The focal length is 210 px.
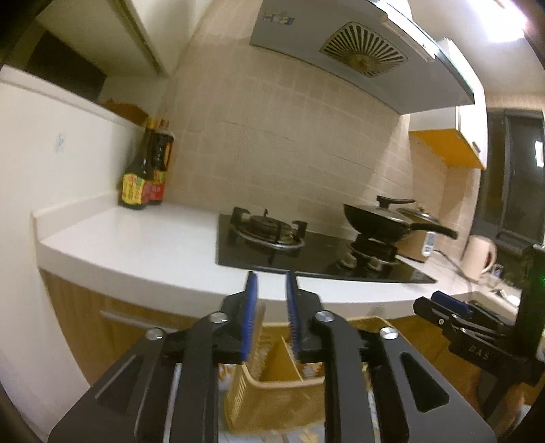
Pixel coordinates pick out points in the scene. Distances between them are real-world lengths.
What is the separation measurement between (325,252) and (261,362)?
1.461 feet

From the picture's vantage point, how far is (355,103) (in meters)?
0.844

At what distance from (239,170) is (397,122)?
916 mm

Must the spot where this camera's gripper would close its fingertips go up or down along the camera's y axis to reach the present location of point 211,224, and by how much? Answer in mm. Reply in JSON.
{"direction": "up", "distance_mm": 39}

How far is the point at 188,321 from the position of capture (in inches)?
11.13

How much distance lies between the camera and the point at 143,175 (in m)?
0.505

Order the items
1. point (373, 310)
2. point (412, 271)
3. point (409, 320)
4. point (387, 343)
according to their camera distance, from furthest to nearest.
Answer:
point (412, 271)
point (409, 320)
point (373, 310)
point (387, 343)

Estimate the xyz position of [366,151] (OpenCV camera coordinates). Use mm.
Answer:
(465, -372, 918)

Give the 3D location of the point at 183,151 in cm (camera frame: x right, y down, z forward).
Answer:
(-35.2, -29.8, 74.1)

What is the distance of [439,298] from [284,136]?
2.630 feet

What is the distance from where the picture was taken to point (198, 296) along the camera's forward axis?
10.47 inches

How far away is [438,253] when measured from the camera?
1071 mm

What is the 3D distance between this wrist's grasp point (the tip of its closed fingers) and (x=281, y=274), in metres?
0.266

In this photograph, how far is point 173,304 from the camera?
26.1 centimetres

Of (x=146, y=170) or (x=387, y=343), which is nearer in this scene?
(x=387, y=343)

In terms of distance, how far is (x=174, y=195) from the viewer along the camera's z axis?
0.777 m

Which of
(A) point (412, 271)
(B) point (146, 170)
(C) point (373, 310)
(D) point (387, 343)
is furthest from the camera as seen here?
(A) point (412, 271)

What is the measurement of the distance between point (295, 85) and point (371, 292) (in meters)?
0.849

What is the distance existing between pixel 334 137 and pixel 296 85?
0.967ft

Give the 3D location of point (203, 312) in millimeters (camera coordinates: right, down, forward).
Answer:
(-99, 124, 273)

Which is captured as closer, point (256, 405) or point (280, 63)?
point (256, 405)

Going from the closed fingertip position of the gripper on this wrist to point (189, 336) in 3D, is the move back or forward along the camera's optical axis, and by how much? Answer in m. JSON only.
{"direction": "back", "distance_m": 0.069}

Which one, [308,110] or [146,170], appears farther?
[308,110]

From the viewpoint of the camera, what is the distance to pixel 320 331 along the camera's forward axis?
7.1 centimetres

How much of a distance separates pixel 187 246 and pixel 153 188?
33.2 cm

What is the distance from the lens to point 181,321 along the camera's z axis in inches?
11.05

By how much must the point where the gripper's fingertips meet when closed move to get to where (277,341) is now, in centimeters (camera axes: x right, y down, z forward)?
(0.5, 8.7, 6.7)
